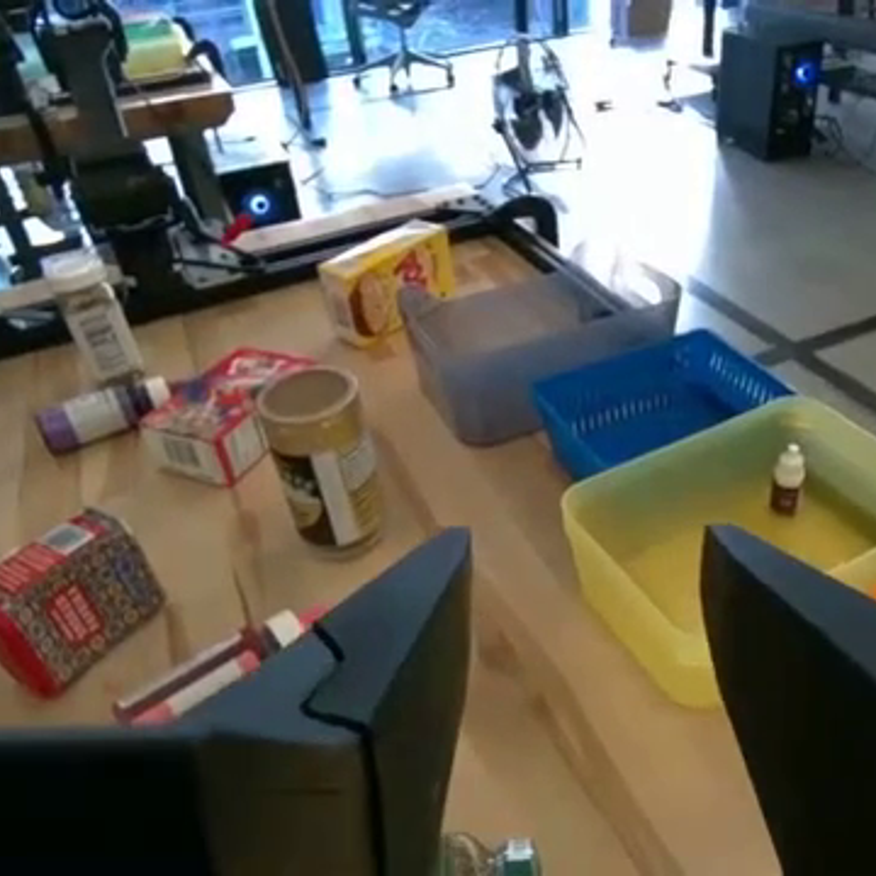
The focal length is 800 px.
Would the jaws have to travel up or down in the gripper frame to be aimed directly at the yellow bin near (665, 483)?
Down.
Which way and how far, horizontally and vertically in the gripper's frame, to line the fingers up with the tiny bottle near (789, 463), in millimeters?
148 millimeters to the right / 130 millimeters down.
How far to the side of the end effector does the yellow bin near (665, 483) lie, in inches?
2.8 inches to the right.
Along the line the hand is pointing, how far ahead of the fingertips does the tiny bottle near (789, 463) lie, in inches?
13.8 inches.
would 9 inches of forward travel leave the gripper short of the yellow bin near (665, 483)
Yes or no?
Yes.
